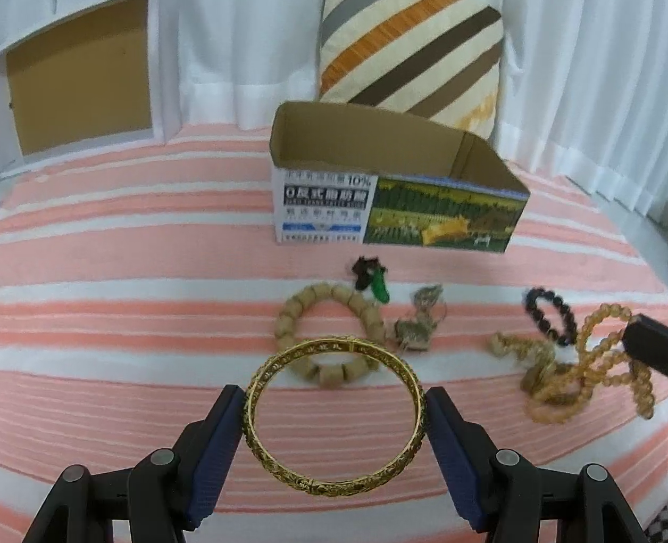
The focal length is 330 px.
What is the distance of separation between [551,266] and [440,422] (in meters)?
0.39

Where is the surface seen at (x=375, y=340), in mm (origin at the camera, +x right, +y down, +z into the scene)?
(31, 51, 240)

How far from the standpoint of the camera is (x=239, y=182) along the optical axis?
1.364ft

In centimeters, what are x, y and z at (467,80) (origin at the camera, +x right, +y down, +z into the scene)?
(26.7, -39.6, 54.6)

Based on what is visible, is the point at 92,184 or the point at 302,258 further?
the point at 92,184

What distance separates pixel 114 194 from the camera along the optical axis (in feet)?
1.23

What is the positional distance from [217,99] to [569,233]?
71.4 cm

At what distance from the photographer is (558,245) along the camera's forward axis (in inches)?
16.90

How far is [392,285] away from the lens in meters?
0.30

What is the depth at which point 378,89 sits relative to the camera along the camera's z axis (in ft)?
1.77

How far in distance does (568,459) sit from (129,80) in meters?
0.86

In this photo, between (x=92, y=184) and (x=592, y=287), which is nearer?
(x=592, y=287)

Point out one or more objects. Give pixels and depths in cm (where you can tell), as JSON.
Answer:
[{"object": "open cardboard box", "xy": [389, 210], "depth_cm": 31.4}, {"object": "gold filigree bangle", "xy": [336, 487]}, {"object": "striped pillow", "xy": [410, 44], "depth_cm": 49.9}, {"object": "pink-and-white cloth", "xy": [97, 327], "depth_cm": 21.8}, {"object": "white open box", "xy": [81, 77]}, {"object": "green pendant", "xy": [379, 285], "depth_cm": 29.0}]

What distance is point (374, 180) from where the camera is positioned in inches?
11.37

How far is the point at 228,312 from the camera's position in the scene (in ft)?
0.83

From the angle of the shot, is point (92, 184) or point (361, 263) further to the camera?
point (92, 184)

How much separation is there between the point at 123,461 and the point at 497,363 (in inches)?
11.45

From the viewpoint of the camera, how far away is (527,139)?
2.126 ft
